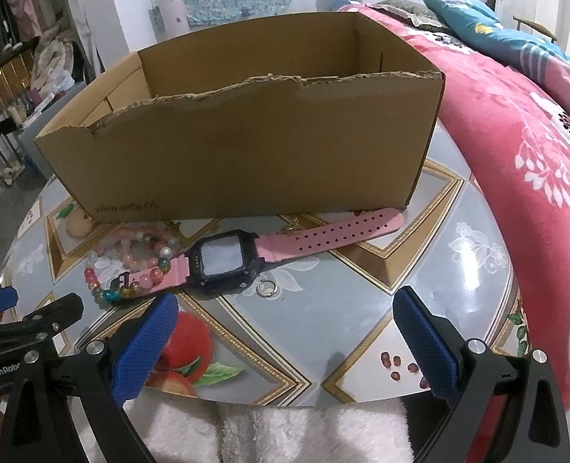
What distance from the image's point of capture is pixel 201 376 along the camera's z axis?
5.64 inches

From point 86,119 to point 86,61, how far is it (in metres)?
2.029

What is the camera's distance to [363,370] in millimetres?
137

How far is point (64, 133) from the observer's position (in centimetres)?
13.1

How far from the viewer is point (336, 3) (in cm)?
144.2

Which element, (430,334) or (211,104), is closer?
(430,334)

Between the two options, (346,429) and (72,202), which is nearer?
(346,429)

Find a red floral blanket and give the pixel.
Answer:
[545,192]

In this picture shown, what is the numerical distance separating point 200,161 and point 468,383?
0.572 feet

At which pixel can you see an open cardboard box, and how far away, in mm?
[252, 149], 154 mm

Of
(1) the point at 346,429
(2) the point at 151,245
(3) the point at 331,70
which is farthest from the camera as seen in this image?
(3) the point at 331,70

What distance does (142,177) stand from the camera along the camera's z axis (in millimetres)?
171

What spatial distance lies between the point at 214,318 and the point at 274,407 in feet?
0.229

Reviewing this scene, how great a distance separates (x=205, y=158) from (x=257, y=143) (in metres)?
0.036

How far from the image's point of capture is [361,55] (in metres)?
0.266

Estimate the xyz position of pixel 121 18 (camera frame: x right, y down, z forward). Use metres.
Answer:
(-1.121, -1.435, 1.099)

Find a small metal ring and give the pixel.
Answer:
(265, 289)

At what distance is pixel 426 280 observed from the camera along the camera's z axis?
0.163m

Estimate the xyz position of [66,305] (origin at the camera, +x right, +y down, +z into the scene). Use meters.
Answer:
(-0.137, 0.049, 0.119)

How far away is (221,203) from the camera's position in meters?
0.197
